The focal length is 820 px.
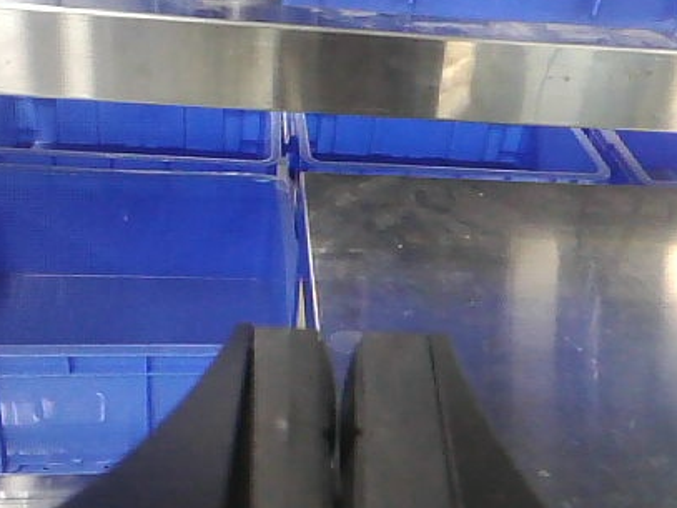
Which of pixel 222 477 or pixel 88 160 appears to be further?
pixel 88 160

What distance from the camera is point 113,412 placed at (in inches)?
30.13

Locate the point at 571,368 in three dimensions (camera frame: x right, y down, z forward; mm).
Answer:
(115, 56, 417)

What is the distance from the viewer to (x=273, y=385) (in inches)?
4.23

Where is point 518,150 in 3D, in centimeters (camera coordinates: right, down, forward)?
(27.9, -16.1, 128.6)

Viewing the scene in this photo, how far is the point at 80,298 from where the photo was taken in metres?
1.000

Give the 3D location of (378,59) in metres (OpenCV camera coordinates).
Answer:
(0.025, -0.120, 0.505)

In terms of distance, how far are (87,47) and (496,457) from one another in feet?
1.473

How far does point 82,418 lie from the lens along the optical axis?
76.5 cm

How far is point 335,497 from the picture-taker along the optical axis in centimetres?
9.2

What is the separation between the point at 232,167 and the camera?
3.311 feet

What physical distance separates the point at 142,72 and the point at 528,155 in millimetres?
873

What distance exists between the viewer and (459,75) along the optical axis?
1.694ft

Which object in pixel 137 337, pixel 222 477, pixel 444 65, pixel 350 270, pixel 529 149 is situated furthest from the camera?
pixel 529 149

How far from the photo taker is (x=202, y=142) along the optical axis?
1.256 m

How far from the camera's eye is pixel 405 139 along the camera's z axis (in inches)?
48.81

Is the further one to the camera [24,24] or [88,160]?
[88,160]

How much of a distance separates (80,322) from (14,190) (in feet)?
0.566

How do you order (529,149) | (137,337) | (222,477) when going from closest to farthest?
(222,477) < (137,337) < (529,149)

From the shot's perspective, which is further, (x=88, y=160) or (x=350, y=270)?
(x=88, y=160)

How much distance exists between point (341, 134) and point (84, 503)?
3.801 feet

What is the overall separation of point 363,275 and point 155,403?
1.216 ft

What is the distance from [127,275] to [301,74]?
60.5 cm
